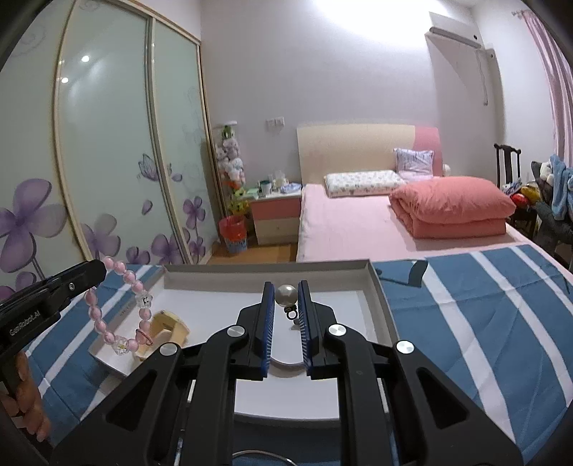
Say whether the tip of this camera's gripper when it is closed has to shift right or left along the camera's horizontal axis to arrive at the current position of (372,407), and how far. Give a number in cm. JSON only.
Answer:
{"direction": "right", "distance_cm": 2.1}

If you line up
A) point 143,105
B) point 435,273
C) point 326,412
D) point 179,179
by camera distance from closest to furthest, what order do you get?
point 326,412
point 435,273
point 143,105
point 179,179

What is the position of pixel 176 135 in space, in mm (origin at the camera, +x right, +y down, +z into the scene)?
(-877, -773, 1480)

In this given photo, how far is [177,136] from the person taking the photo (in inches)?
59.29

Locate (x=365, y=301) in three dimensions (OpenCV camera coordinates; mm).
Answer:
(98, 86, 254)

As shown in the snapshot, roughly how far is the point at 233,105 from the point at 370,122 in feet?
4.434

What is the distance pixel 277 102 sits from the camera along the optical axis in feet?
6.139

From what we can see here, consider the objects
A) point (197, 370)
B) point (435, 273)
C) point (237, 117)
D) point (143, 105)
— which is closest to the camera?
point (197, 370)

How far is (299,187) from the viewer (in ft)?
6.529

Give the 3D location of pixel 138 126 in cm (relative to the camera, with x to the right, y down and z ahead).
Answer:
(-96.1, -68.8, 107.3)

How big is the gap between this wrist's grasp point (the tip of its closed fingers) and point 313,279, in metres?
0.173

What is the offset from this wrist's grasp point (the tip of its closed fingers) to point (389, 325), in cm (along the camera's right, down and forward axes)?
(9.9, 5.4, 5.7)

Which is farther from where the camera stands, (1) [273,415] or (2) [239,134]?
(2) [239,134]

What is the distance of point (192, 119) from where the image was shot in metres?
1.722

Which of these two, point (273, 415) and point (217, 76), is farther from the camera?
point (217, 76)

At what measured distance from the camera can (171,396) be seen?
0.045 meters

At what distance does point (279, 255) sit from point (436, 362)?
1740mm

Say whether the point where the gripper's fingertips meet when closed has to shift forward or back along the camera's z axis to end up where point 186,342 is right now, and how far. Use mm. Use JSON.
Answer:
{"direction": "forward", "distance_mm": 89}

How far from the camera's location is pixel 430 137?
5.616 ft

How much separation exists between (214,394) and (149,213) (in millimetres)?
1496

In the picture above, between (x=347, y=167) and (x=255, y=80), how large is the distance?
1.263 meters

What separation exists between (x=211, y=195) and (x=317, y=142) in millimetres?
1151

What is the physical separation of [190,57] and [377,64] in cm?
184.7

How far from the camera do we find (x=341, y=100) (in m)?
1.791

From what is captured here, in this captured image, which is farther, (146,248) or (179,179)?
(179,179)

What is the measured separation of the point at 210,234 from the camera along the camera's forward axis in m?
2.035

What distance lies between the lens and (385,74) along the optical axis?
5.266ft
